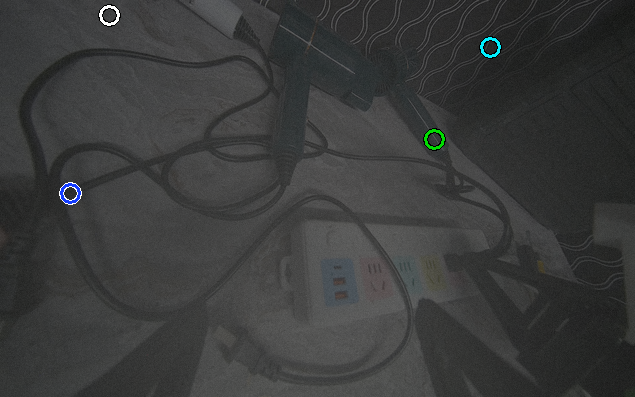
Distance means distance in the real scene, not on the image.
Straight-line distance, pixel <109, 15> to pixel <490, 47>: twenty-five inches.
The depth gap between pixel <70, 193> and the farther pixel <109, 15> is three inches.
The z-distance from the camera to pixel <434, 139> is fifteen inches.
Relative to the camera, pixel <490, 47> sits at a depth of eighteen inches.
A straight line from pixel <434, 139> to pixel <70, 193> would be seventeen inches long.
